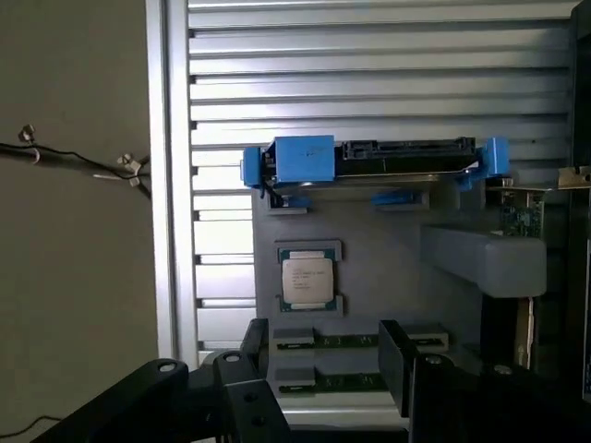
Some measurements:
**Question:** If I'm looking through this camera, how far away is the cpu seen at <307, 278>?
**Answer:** 29.5 cm

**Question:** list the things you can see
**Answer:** A CPU, two green memory-like sticks in grey holders, a blue-ended black and metal part, a grey block, a circuit board at the right, black gripper fingers and some cables at the left.

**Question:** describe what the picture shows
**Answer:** A wrist-camera view looking down past black gripper fingers at computer parts held in a grey fixture on a ribbed metal surface.

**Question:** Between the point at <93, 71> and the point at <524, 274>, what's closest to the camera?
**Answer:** the point at <524, 274>

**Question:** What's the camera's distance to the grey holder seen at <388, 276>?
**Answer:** 30.8 cm

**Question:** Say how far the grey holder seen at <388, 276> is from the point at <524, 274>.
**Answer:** 14.2 cm

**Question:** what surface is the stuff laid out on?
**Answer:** a grey tray on a ribbed metal surface

